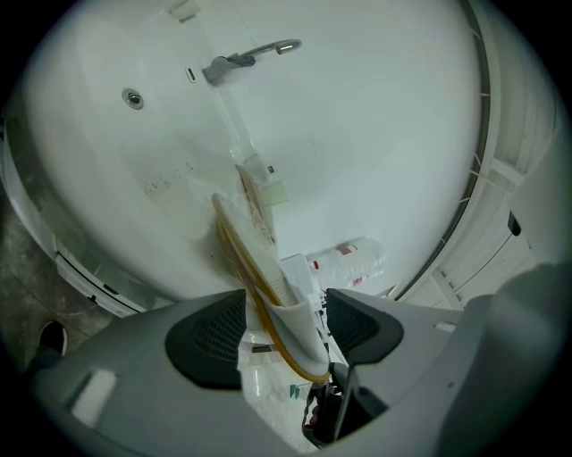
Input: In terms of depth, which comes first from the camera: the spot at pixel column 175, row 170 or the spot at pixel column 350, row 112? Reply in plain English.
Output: The spot at pixel column 175, row 170 sits closer.
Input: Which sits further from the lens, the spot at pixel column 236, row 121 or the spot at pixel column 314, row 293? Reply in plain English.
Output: That would be the spot at pixel column 314, row 293.
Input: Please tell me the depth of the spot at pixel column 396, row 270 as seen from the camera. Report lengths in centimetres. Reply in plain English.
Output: It's about 137.7 cm away.
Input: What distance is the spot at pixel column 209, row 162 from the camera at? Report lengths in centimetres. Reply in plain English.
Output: 32.9 cm.
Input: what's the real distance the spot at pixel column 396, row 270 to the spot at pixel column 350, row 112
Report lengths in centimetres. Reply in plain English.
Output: 181.0 cm or so.
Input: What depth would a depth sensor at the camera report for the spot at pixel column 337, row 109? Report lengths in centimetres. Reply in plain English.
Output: Close to 37.8 cm.
